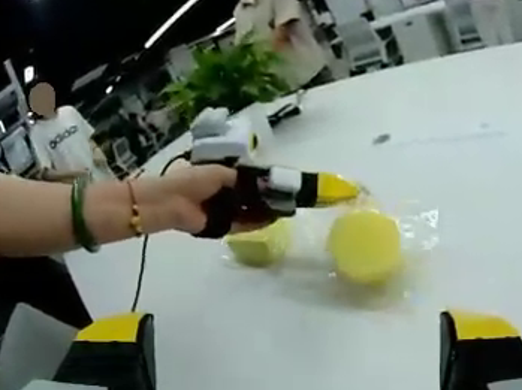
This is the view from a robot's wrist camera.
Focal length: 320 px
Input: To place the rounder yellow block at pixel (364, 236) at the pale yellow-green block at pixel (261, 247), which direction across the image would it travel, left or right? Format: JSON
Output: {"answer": "left"}
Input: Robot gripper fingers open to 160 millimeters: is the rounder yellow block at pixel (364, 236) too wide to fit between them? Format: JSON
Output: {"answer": false}
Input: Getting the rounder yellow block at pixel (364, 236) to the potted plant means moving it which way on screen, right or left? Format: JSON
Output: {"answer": "left"}
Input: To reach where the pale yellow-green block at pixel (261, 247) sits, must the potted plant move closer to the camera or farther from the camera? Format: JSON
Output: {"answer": "closer"}
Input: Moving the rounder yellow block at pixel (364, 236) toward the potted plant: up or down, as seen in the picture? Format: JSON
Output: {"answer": "up"}
